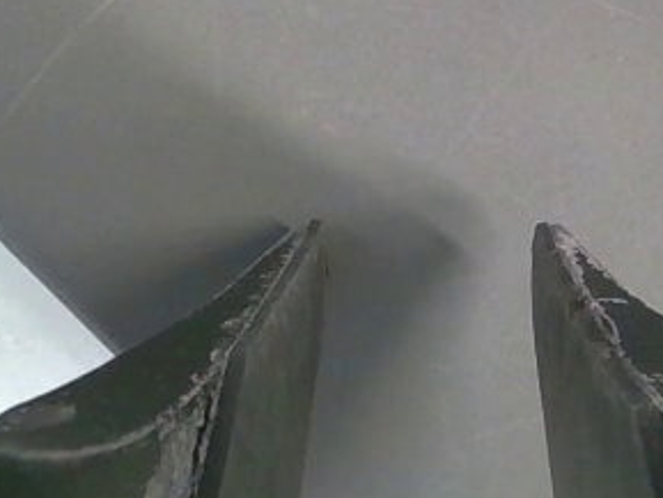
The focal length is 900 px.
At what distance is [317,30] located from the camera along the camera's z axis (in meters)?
0.15

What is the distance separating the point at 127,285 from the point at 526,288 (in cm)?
7.3

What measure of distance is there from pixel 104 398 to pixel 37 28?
7.7 cm

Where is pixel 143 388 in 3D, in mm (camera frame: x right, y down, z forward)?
(-17, 13, 88)

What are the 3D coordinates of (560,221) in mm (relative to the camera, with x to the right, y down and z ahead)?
(45, -5, 172)

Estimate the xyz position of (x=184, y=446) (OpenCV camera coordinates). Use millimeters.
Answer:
(-12, 16, 76)

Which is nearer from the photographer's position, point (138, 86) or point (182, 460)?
point (182, 460)

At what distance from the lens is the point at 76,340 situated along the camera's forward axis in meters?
0.19

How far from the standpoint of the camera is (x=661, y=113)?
0.576 feet

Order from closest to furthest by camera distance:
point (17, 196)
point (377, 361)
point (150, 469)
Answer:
point (150, 469) → point (17, 196) → point (377, 361)

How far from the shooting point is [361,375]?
16.4cm

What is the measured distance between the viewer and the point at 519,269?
17.1cm

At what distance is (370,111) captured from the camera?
15.8 cm

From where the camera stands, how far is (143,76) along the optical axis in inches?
5.76

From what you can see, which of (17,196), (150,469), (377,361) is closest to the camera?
(150,469)

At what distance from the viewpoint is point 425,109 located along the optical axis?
16.1 centimetres

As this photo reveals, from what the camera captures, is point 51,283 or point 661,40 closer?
point 51,283

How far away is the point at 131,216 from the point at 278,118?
1.14 inches

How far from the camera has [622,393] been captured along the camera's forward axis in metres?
0.08

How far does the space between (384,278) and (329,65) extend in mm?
39

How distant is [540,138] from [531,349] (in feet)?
0.13

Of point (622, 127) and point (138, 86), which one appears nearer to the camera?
point (138, 86)

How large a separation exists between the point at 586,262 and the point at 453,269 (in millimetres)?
42
